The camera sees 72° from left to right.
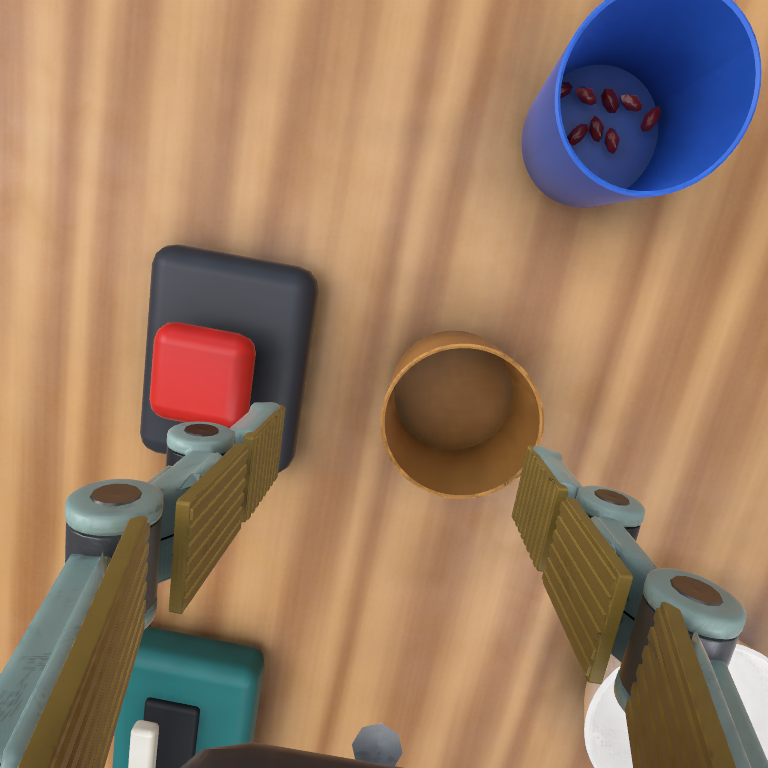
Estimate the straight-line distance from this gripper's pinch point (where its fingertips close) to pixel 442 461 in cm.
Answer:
9.5

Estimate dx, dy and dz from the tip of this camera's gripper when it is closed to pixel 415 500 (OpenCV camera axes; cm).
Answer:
(1.4, 3.5, 12.7)

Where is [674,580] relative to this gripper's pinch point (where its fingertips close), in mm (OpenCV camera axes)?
(64, 10, -75)

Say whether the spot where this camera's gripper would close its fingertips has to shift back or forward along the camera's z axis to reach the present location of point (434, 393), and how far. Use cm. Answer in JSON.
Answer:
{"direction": "forward", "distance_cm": 10.1}

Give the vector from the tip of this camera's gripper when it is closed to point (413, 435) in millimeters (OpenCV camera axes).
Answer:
(11, -7, 108)

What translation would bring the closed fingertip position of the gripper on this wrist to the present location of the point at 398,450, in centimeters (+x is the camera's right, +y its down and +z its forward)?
(0.2, -0.3, 6.6)

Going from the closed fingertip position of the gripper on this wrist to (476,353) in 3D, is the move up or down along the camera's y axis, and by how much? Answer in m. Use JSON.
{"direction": "up", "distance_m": 0.054}

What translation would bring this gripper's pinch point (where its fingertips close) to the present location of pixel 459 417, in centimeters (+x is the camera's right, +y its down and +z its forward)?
(3.8, -1.8, 10.4)

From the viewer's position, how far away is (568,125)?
26.7 cm

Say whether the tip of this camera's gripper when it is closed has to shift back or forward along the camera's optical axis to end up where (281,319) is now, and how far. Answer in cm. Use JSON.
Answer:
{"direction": "forward", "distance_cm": 7.7}

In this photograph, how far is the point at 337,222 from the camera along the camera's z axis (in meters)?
0.293

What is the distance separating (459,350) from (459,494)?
0.082 meters

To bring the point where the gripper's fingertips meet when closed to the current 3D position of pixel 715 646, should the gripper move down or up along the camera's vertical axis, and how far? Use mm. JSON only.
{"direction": "down", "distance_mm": 20}

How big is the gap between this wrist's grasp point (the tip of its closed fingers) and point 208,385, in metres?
0.111

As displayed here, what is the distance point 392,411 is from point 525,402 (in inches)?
2.76

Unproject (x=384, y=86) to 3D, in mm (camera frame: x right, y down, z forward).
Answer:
(0, -155, 276)

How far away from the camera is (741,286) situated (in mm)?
289

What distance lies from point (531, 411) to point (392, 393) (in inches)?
2.90

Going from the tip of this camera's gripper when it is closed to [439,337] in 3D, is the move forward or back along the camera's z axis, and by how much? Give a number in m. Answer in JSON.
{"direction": "forward", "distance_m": 0.074}

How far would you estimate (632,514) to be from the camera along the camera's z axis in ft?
0.539
